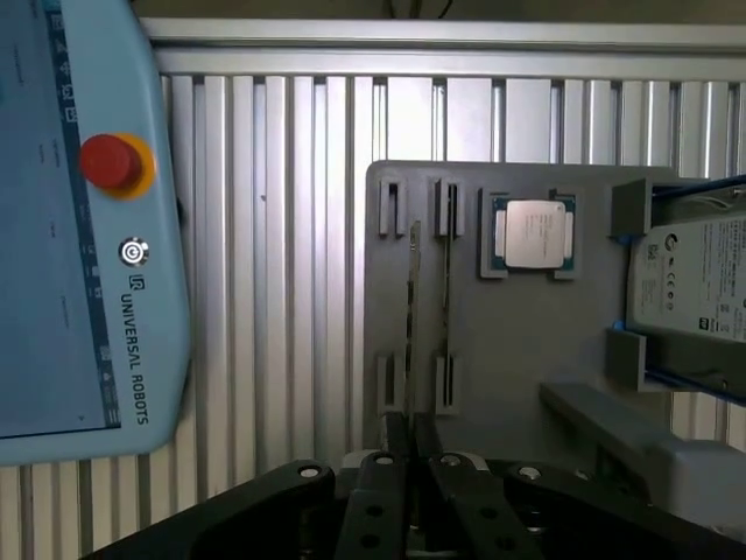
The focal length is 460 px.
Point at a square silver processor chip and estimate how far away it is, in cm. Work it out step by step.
Position in the image: (534, 222)
Edges: (534, 201), (534, 267)
Apparent size = 267 − 201 = 66 px
Physical size ≈ 4.2 cm
Depth = focal length × physical size / apparent size = 460 × 4.2 / 66 = 29.3 cm
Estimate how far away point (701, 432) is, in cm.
31.7
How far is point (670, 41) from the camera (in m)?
0.303
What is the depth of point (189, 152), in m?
0.304
